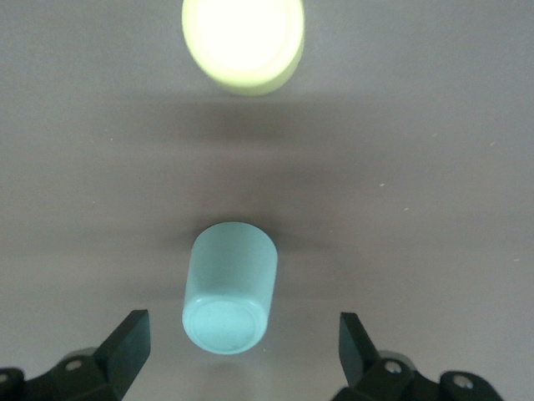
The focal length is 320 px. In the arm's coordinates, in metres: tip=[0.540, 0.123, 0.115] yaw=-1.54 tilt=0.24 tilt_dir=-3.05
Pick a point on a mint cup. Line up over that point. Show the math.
Mint cup: at (234, 258)
Where the gripper would land: (252, 227)
Offset right in the image ≈ -0.012 m
Offset up in the image ≈ -0.007 m
Image right, in the arm's axes = (cos(yaw), sin(yaw)) = (cos(-1.54), sin(-1.54)) = (0.031, -1.000)
Image up, in the arm's axes = (-sin(yaw), cos(yaw)) = (1.000, 0.031)
Move = offset right × image right + offset up × image up = -0.012 × (0.031, -1.000) + (-0.007) × (1.000, 0.031) = (-0.007, 0.012) m
Target = tip + move = (0.540, 0.123) + (-0.007, 0.012) = (0.533, 0.135) m
Length of the move = √((-0.007)² + 0.012²) = 0.014 m
Lined up to begin with (within 0.02 m)? 0.014 < 0.02, so yes
